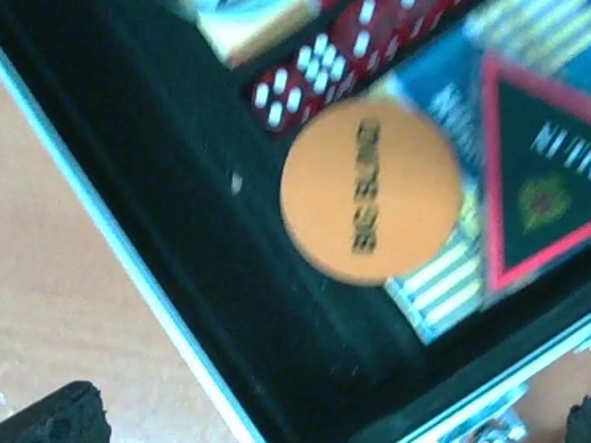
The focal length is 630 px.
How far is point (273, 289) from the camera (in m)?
0.20
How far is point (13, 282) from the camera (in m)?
0.22
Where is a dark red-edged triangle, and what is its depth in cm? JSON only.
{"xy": [548, 207], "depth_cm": 15.5}
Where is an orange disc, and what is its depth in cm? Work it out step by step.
Position in the image: (371, 179)
Endpoints: (326, 273), (413, 112)
Apparent size = √((413 − 326)² + (273 − 112)²) = 183 px
Physical size ≈ 4.9 cm
Distance = focal length × physical size ÷ apparent size = 630 × 4.9 ÷ 183 = 16.9 cm
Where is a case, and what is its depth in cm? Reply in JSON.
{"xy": [328, 389], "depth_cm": 18.8}
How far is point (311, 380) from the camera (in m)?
0.19
